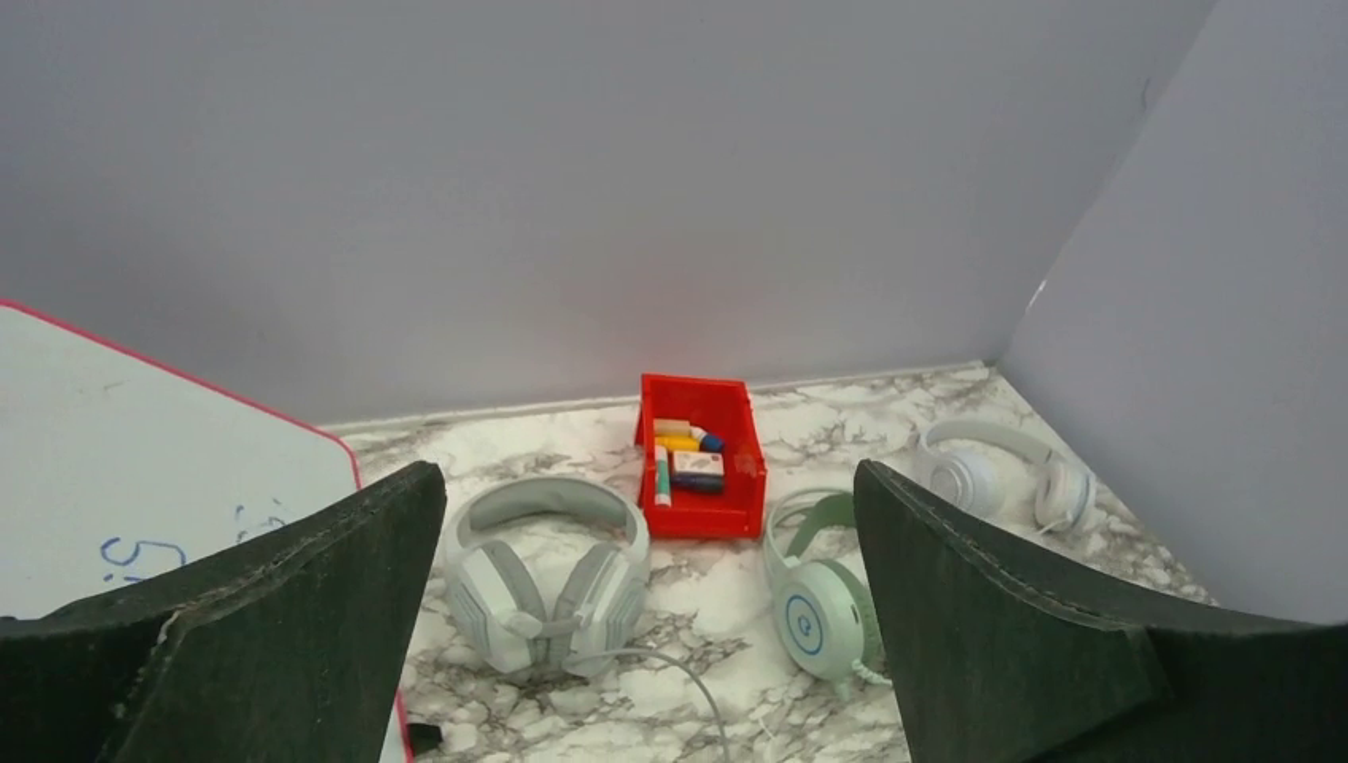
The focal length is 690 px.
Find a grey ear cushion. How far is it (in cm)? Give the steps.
Position in the image: (849, 579)
Endpoints: (839, 563), (880, 662)
Size in the image = sqrt((880 - 839)^2 + (662 - 563)^2) = 107 px
Real size: about 8.7 cm
Distance from the camera = focal length * real size / size in the image = 690 * 8.7 / 107 = 56.1 cm
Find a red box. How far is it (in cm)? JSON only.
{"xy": [704, 401], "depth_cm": 79.6}
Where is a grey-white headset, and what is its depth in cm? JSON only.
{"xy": [957, 472], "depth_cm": 75.8}
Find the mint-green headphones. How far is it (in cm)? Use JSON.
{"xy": [825, 620], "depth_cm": 56.9}
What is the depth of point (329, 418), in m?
0.746
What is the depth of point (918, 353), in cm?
99.7
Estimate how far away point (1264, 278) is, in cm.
72.6
